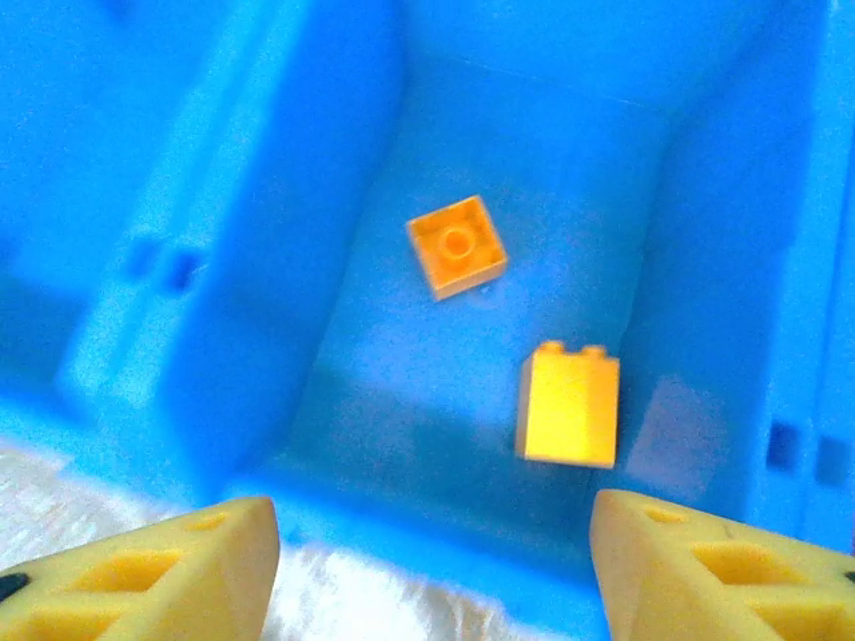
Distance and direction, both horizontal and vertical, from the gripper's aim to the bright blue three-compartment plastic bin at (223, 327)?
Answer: left: 56 mm, up: 11 mm
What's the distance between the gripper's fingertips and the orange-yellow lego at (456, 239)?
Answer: 146 mm
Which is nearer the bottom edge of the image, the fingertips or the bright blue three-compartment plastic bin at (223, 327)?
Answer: the fingertips
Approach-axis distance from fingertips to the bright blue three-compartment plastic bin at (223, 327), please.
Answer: 56 mm
